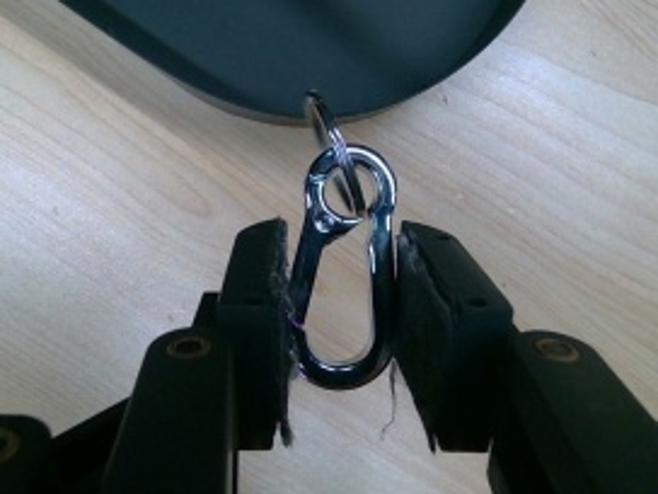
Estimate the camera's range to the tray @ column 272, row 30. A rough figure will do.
Somewhere near 181 millimetres.
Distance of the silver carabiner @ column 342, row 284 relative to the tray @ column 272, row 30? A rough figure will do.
Estimated: 93 millimetres.
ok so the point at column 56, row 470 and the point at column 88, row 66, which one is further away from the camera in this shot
The point at column 88, row 66 is farther.
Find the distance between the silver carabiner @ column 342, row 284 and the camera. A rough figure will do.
I'd say 195 millimetres.
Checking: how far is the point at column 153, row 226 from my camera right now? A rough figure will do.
The camera is 185 millimetres from the point at column 153, row 226.
